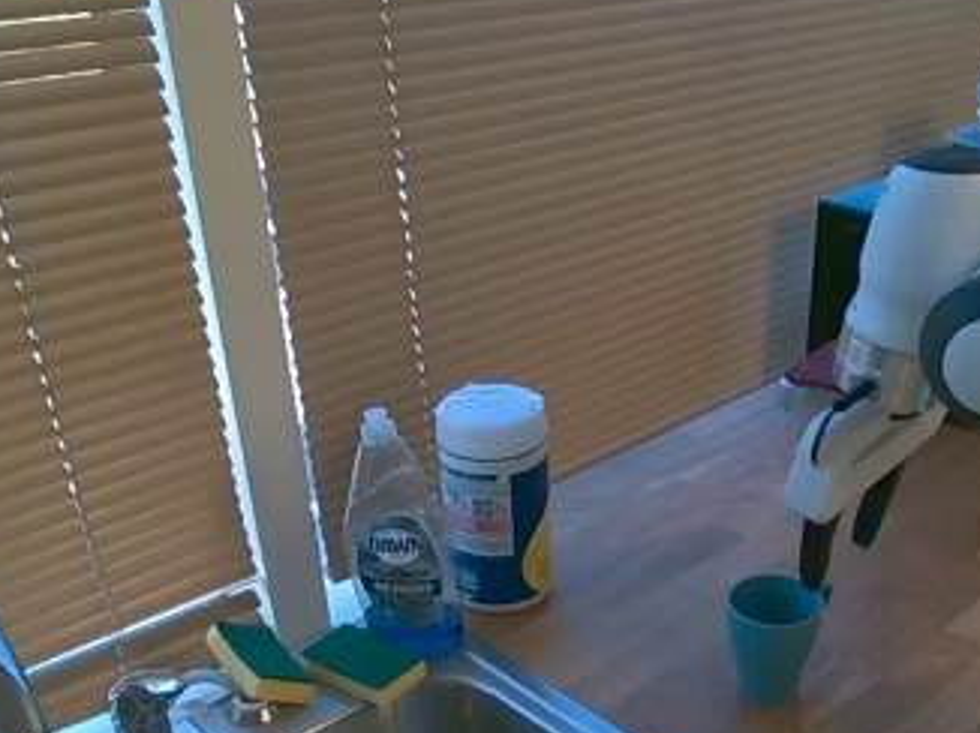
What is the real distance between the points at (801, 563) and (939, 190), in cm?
31.6
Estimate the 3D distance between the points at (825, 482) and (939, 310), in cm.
16.0
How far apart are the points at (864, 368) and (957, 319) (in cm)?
13.7
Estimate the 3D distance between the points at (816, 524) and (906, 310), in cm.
18.4
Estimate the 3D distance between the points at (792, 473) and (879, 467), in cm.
9.2
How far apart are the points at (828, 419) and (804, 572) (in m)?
0.171
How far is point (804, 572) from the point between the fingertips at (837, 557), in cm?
5.1
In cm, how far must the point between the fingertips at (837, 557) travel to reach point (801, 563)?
5.4
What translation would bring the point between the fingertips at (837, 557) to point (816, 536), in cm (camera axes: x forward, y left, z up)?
-7.0, 3.1, 1.8
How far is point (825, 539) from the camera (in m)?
0.938
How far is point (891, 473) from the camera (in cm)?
99.0
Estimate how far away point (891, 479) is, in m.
0.993
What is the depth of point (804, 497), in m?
0.878
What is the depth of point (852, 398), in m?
0.858
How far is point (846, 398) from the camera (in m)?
0.855
